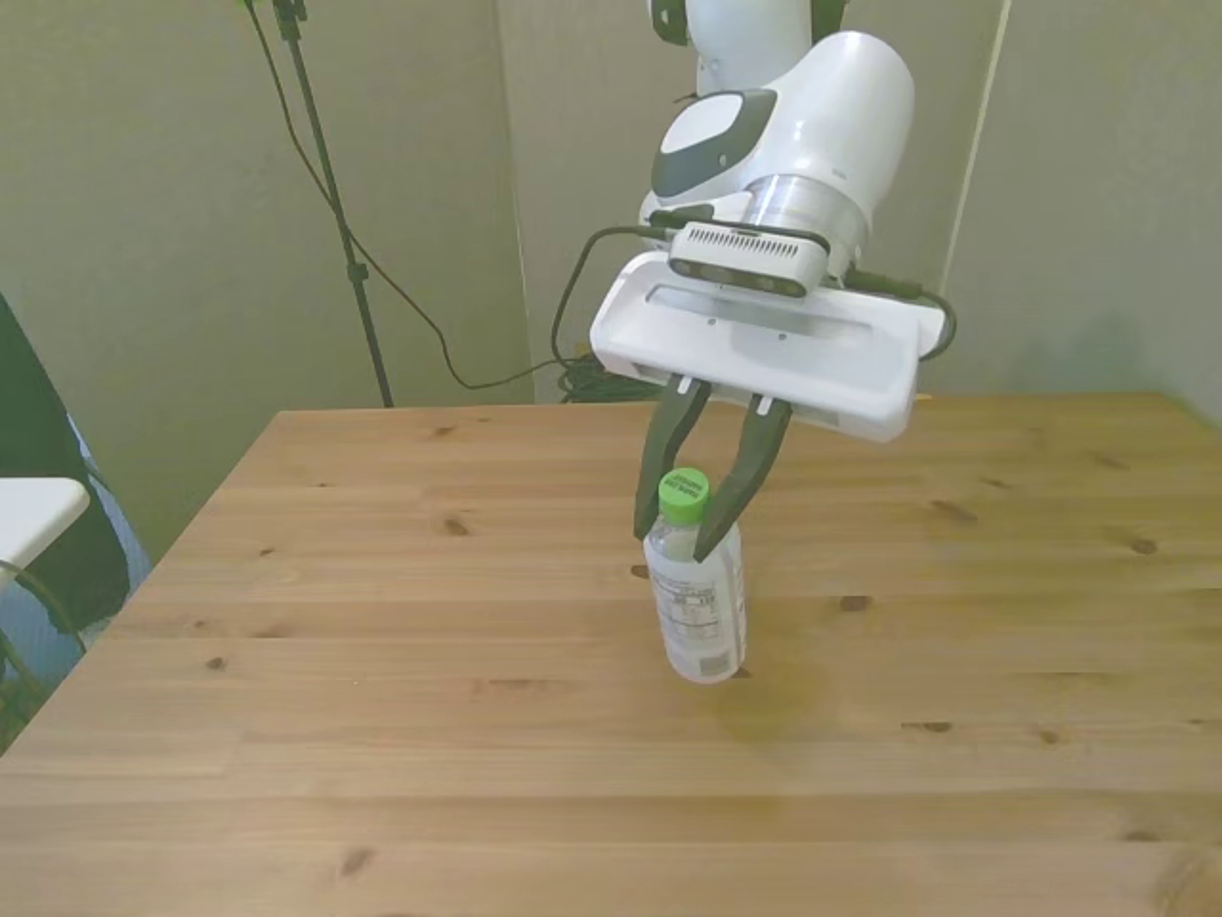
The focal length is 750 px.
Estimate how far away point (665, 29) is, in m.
0.813
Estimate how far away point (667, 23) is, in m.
0.803
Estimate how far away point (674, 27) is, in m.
0.805
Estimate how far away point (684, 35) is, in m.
0.817
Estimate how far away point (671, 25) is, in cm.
80.4
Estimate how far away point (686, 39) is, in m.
0.825
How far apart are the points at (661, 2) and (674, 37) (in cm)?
4.4
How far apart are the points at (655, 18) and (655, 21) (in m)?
0.005
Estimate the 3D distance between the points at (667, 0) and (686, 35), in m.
0.047
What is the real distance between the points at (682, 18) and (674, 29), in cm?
1.7
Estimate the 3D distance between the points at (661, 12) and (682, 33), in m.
0.031
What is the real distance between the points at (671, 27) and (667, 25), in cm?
0.5
